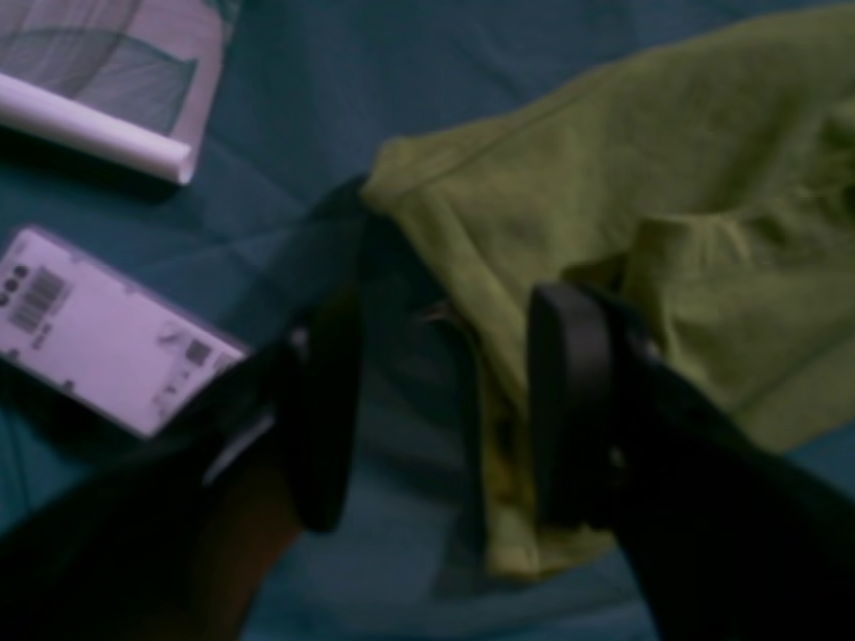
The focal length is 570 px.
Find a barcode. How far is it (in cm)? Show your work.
Location: (39, 299)
Edges: (22, 329), (53, 273)
Apparent size = √((53 − 22)² + (329 − 273)²) = 64 px
Actual size ≈ 2.4 cm
Depth = focal length × actual size / apparent size = 570 × 2.4 / 64 = 21.4 cm
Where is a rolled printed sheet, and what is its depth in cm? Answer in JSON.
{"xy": [67, 82], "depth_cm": 22.7}
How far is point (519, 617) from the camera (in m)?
0.224
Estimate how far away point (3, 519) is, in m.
0.213
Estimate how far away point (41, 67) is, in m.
0.228
